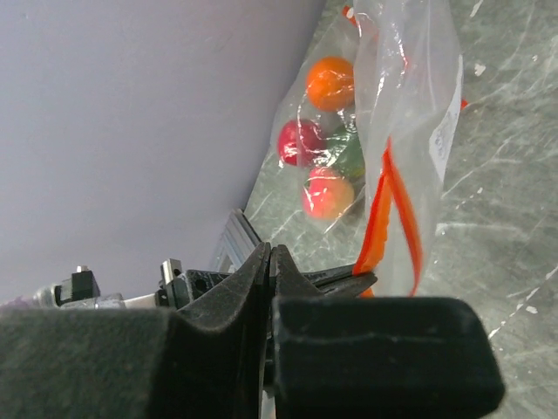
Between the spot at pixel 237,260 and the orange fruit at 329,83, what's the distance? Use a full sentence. The distance separating the spot at pixel 237,260 and the orange fruit at 329,83 is roughly 18.0 inches.
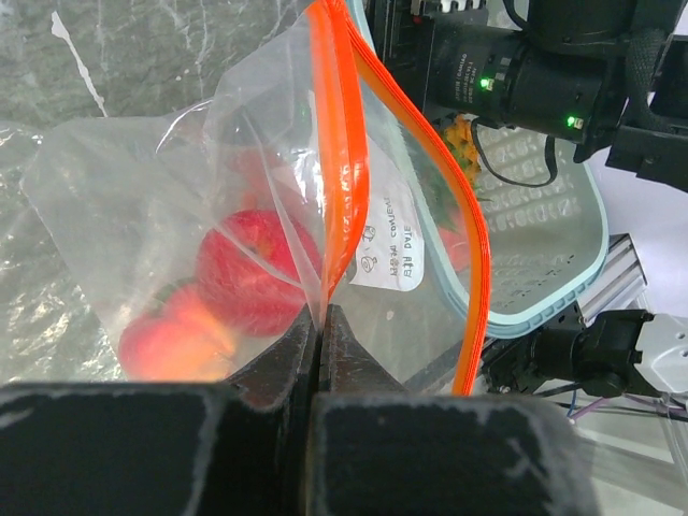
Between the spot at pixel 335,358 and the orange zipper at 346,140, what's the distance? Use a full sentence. The distance separating the spot at pixel 335,358 and the orange zipper at 346,140 is roughly 2.1 inches.
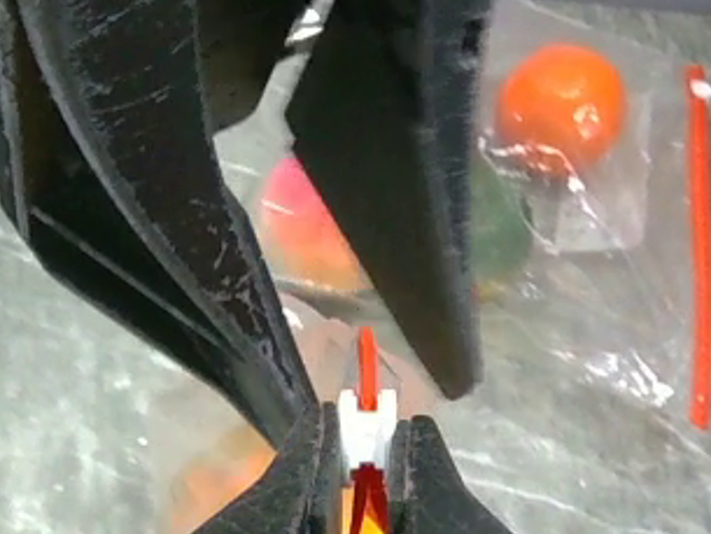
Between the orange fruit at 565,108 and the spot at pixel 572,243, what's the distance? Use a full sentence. The distance separating the orange fruit at 565,108 and the spot at pixel 572,243 is roughly 3.1 inches.
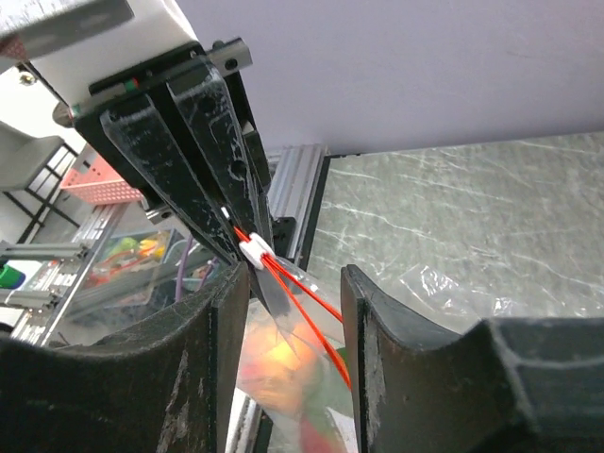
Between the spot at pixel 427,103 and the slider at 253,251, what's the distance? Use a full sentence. The distance separating the spot at pixel 427,103 and the slider at 253,251 is roughly 22.5 inches.
